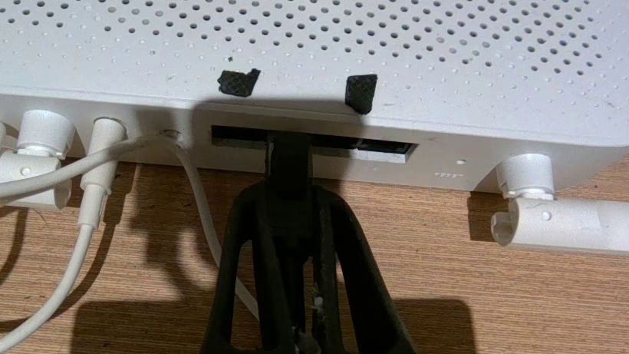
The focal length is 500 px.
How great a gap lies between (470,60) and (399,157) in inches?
1.17

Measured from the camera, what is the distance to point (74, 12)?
0.123 meters

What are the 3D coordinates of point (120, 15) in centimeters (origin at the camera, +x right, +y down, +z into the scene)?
(-4.9, -4.1, 12.4)

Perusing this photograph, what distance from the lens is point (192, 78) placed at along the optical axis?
0.121m

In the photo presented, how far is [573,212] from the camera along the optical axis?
0.133 meters

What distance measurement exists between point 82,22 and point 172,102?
3.2cm

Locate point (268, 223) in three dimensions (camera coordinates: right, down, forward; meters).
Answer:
(-0.010, 0.010, 0.109)

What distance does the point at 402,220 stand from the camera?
153 mm

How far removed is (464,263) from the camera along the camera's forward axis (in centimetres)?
15.1

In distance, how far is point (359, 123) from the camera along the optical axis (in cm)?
12.5

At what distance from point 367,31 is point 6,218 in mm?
113

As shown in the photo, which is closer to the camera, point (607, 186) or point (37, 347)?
point (37, 347)

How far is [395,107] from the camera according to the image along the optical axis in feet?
0.416

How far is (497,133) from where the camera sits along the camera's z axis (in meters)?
0.130

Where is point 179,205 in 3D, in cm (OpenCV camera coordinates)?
(-4.0, 0.8, 14.3)

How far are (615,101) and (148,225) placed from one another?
0.127 metres

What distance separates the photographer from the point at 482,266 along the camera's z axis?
15.2 centimetres

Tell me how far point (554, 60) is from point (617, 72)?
1.7 cm

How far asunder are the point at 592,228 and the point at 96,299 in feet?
0.425
